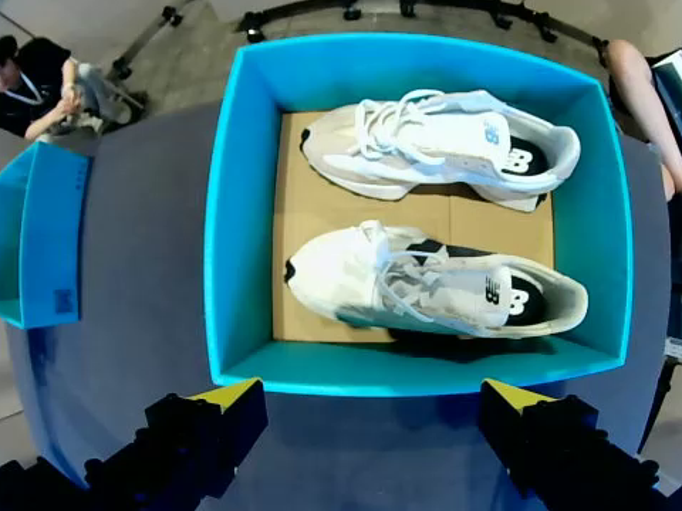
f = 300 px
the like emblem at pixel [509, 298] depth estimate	212 mm
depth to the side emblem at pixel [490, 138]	234 mm
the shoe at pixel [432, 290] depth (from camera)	234 mm
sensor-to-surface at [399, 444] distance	323 mm
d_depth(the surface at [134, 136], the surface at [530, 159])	117 mm
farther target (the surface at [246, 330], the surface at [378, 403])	the surface at [378, 403]
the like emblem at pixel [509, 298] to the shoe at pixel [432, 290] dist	65 mm
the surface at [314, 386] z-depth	200 mm
